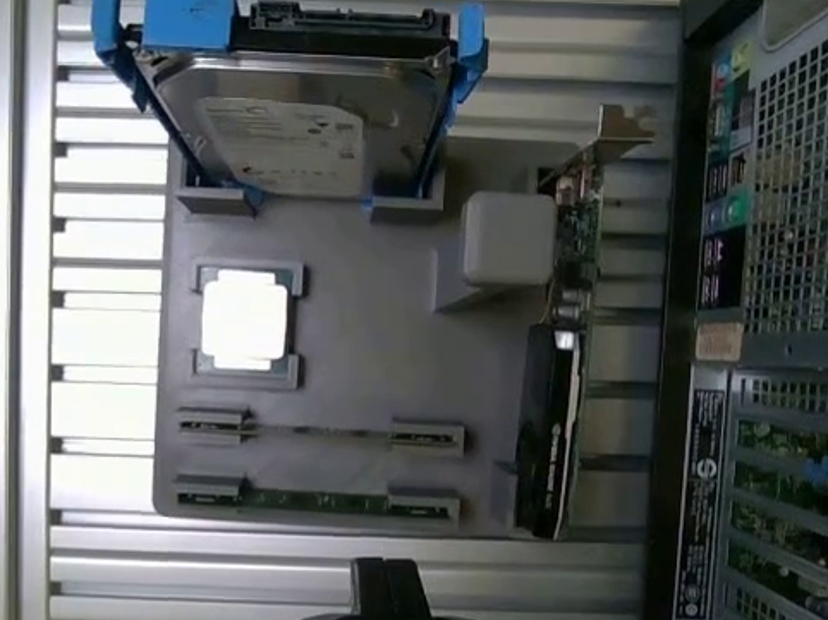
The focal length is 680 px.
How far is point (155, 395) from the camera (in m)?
0.36
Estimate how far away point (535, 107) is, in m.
0.35
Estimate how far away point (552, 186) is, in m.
0.30
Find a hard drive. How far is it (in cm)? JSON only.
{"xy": [286, 100], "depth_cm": 22.9}
